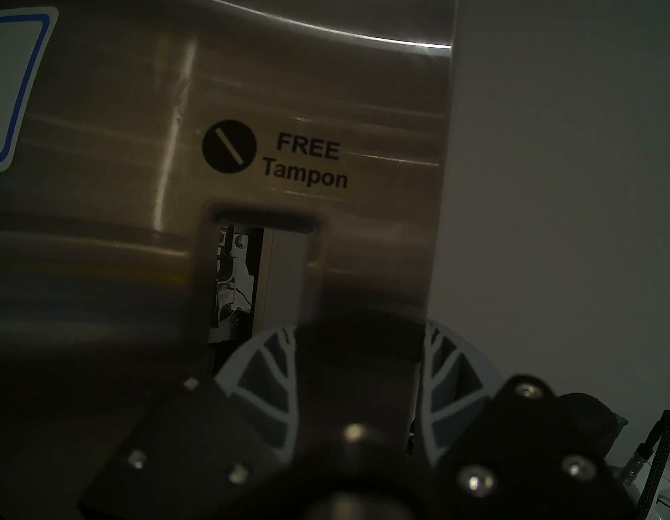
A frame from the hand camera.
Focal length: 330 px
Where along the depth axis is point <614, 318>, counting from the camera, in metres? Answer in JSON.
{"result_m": 0.322}

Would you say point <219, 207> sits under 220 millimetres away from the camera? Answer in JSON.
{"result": true}

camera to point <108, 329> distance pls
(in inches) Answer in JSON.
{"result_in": 3.6}

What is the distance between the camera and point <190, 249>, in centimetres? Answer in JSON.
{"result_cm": 9.4}

